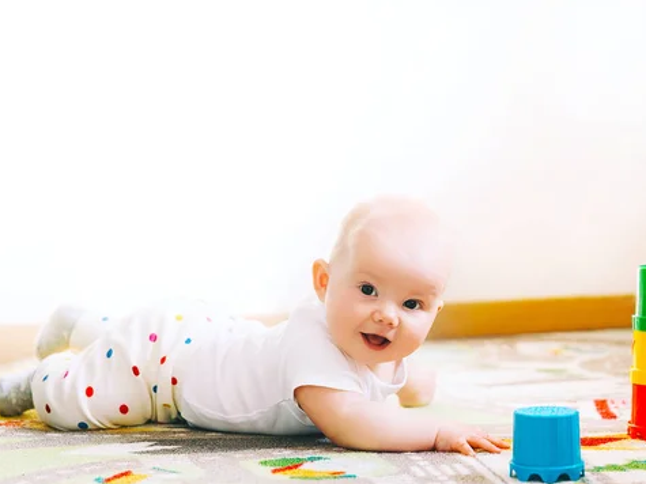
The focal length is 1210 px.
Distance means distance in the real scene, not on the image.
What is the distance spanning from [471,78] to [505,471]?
1.20 metres

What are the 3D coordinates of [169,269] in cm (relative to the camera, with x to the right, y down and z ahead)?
(-26, 5, 207)

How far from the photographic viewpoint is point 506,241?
88.7 inches

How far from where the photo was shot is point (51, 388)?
139cm

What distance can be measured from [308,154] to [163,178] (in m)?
0.26

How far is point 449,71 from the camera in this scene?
86.4 inches

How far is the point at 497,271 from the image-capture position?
225 cm

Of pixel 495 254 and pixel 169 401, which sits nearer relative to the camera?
pixel 169 401

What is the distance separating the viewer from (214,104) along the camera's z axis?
2070mm

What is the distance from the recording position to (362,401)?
49.1 inches

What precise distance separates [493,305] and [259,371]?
0.98 meters

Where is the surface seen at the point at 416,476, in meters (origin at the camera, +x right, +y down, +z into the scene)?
(0.09, 0.22, 1.13)

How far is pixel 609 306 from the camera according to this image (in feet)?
7.50

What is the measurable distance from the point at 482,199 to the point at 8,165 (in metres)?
0.85

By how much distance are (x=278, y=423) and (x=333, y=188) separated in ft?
2.79

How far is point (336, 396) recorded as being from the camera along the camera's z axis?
1244mm

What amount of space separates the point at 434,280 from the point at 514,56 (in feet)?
3.61

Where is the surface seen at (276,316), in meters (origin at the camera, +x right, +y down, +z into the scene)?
(-0.08, 0.13, 2.12)

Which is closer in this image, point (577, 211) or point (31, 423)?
point (31, 423)

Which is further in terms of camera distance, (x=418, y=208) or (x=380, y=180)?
(x=380, y=180)

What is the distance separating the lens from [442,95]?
219cm
